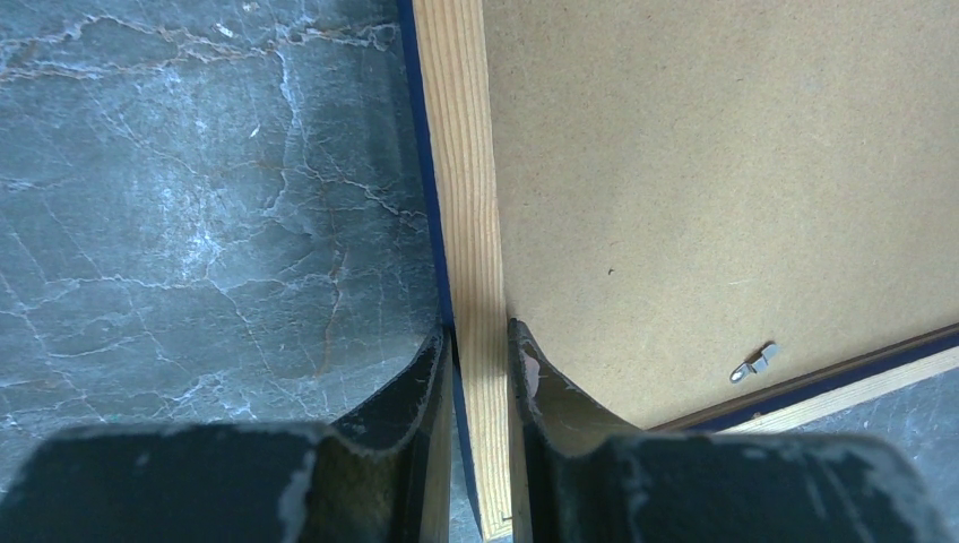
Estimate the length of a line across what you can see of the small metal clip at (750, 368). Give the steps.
Real size ≈ 2.3 cm
Edges: (733, 382), (777, 347)
Size in pixels = sqrt((777 - 733)^2 + (382 - 347)^2) = 56 px
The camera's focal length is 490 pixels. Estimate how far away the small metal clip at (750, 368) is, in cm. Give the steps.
Distance from the camera = focal length * real size / size in pixels = 490 * 2.3 / 56 = 20.1 cm
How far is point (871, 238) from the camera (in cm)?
19.0
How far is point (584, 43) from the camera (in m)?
0.127
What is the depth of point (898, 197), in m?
0.186
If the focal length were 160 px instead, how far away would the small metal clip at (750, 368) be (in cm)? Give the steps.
Distance from the camera = focal length * real size / size in pixels = 160 * 2.3 / 56 = 6.6 cm
